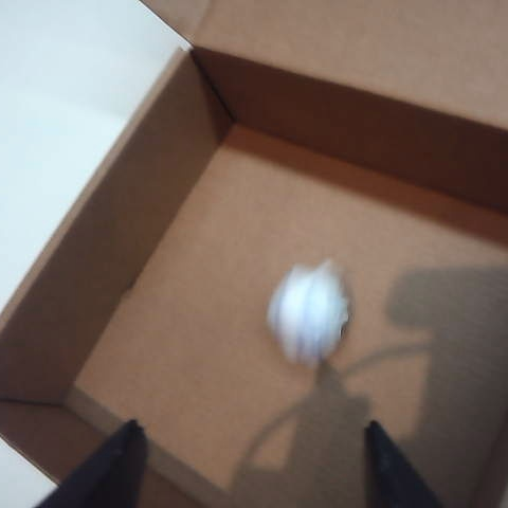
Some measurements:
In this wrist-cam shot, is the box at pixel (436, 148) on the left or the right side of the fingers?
Confirmed: right.
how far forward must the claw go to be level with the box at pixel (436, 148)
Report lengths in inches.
Looks like 5.8 in.
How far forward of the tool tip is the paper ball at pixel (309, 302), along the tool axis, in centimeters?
Approximately 10.3 cm.
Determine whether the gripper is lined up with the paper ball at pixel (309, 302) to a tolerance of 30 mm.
No.
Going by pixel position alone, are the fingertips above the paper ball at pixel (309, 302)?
No.
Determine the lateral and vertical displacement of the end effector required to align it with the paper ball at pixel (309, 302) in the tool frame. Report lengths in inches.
Shift 0.4 in right and 1.7 in down.
